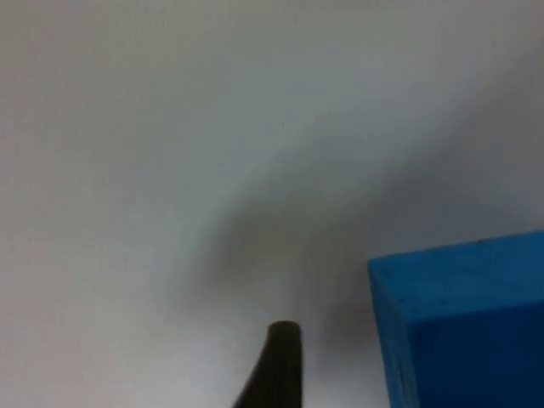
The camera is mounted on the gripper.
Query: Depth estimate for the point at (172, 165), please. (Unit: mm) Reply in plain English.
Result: 134 mm, roughly.
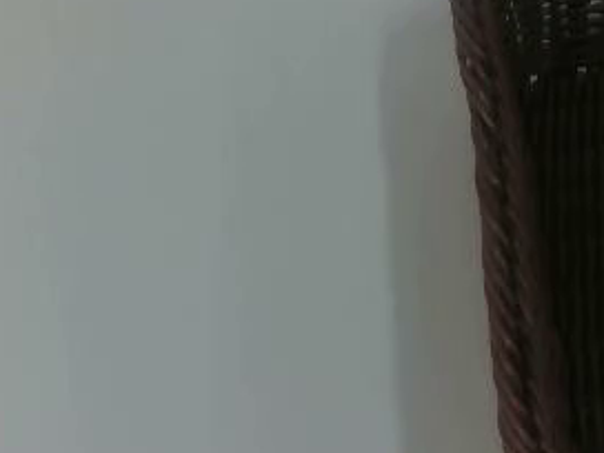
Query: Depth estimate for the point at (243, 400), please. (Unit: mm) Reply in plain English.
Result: 484 mm, roughly.
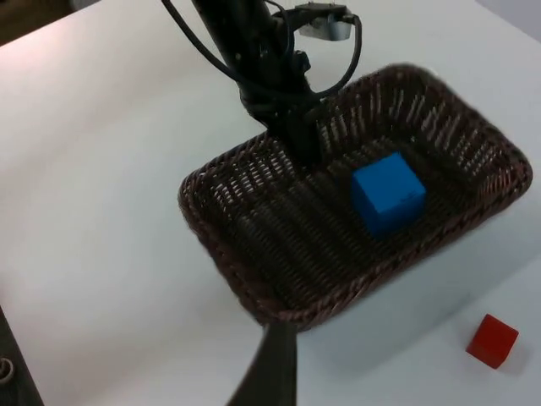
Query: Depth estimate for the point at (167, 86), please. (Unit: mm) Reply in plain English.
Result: 661 mm, roughly.
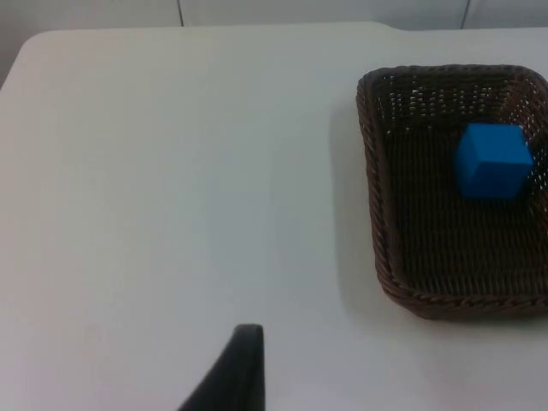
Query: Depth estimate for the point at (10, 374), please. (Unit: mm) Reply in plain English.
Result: 418 mm, roughly.
